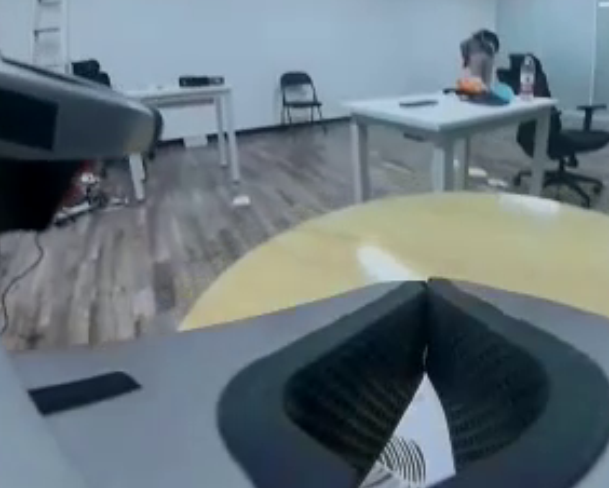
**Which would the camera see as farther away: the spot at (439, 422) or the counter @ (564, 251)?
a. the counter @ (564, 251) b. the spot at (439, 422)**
a

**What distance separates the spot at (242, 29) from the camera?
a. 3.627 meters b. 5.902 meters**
a

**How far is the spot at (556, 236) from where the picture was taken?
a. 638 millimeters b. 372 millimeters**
b

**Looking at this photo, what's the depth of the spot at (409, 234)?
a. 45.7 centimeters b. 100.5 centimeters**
a

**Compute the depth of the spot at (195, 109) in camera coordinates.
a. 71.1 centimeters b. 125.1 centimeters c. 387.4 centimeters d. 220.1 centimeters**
c

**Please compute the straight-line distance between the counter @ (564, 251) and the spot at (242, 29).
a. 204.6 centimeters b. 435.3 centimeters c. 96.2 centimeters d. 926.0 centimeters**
b

